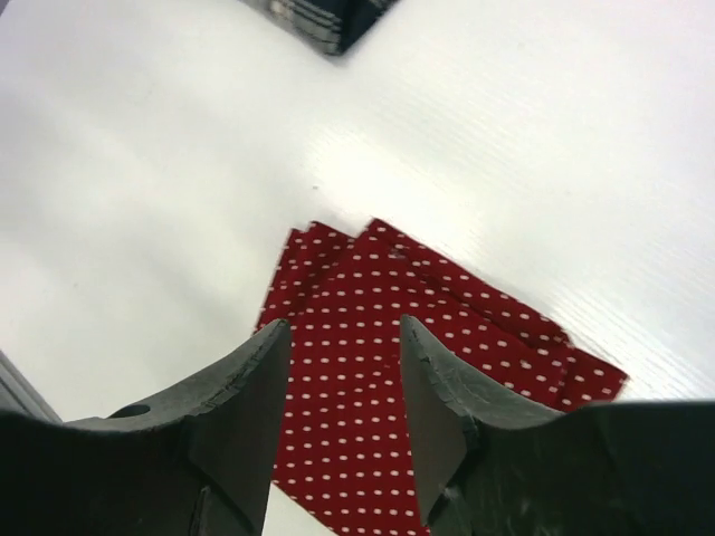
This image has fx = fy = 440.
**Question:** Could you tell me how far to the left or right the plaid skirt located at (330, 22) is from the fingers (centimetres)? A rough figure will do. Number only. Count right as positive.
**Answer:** -2

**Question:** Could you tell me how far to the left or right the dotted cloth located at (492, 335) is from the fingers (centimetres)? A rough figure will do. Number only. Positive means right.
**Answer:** 9

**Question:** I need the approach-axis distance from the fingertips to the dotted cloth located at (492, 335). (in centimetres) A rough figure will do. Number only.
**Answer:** 7

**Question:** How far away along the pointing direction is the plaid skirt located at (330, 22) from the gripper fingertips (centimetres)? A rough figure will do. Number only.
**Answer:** 28

